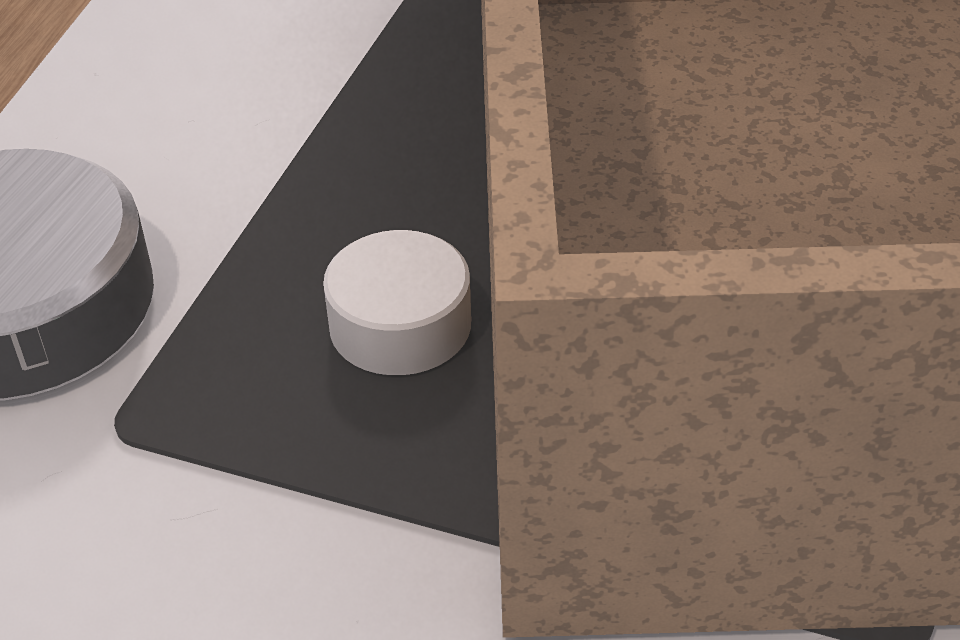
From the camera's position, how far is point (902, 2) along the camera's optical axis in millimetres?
579

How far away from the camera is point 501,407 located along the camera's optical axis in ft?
1.049

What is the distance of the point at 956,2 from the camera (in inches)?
22.74

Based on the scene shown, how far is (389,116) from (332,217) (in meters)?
0.058

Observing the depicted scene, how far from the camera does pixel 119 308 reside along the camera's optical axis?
0.448 meters

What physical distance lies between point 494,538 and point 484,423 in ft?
0.136

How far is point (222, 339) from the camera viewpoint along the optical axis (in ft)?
1.510

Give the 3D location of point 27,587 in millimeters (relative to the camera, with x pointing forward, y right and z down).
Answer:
(399, -121, 72)

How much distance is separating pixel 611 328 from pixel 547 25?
11.53 inches

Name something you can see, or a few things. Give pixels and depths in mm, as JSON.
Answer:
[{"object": "cylinder", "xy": [398, 302], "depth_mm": 439}]

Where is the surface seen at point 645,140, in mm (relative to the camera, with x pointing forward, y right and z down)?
(521, 58, -63)

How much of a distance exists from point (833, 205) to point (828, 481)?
0.176 meters

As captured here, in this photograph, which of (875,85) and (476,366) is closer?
(476,366)

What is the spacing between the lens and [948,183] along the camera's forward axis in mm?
501

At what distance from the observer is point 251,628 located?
38.8cm

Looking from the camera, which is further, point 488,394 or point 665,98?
point 665,98

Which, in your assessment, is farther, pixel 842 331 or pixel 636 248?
pixel 636 248

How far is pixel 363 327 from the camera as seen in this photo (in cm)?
43.5
